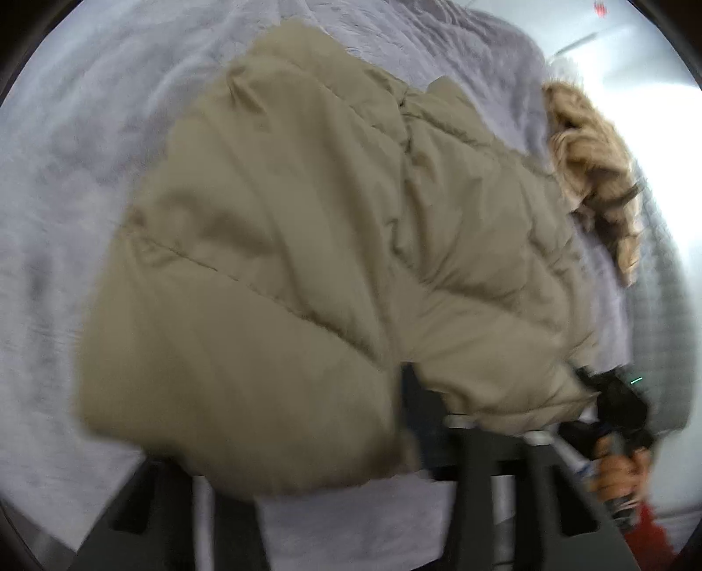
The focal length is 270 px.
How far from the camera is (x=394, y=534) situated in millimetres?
152

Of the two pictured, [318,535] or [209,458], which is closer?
[209,458]

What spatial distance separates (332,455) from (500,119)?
2.159ft

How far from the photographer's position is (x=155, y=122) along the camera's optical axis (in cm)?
13.9

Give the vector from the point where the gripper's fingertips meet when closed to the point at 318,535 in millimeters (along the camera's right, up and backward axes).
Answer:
(-23, -120, 0)

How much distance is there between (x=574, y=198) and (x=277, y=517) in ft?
2.795

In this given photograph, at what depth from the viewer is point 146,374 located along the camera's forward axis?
5.4 centimetres

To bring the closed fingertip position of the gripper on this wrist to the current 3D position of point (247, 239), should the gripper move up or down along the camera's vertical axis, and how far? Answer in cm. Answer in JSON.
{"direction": "up", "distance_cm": 5.5}

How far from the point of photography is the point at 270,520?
0.406 feet

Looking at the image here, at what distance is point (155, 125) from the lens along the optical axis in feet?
0.456

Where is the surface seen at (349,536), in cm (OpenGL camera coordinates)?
(-0.2, -16.4, -13.9)

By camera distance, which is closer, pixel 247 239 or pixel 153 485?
pixel 153 485

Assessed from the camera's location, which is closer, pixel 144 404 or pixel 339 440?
pixel 144 404

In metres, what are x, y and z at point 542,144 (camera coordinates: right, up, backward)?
(0.489, 0.405, -0.490)

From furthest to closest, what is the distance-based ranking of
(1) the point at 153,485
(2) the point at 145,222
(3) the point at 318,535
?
1. (3) the point at 318,535
2. (2) the point at 145,222
3. (1) the point at 153,485

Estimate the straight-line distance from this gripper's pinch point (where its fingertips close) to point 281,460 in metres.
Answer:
0.067

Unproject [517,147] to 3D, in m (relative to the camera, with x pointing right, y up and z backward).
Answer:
(0.359, 0.337, -0.446)

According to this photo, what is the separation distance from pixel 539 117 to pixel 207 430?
0.864 metres

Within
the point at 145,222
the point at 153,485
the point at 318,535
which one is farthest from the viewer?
the point at 318,535

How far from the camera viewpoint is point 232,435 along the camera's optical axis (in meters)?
0.062

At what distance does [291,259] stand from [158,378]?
5.5 centimetres

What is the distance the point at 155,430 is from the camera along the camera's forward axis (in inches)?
2.05

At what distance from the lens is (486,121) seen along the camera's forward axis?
1.278ft

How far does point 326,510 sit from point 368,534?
0.043 meters

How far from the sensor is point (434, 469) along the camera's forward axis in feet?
0.212
